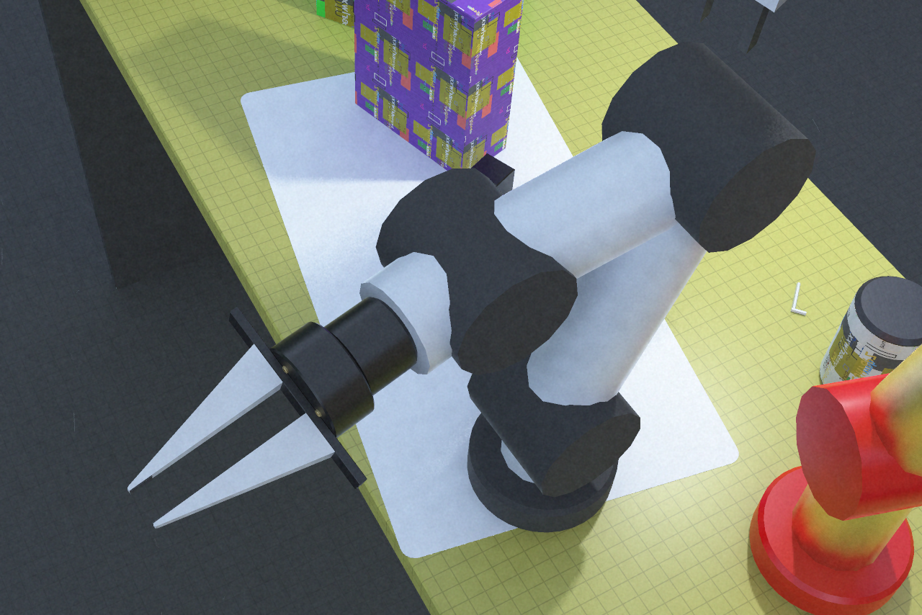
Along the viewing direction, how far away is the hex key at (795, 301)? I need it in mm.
About 1162 millimeters

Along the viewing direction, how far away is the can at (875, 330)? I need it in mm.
About 1013 millimeters

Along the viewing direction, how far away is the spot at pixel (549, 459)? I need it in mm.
About 907 millimeters

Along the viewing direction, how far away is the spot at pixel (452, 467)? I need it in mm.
About 1034 millimeters

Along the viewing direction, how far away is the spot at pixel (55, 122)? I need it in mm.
About 2361 millimeters

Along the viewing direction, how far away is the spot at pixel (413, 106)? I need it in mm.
About 1219 millimeters

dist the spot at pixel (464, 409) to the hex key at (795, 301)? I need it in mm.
About 340 millimeters

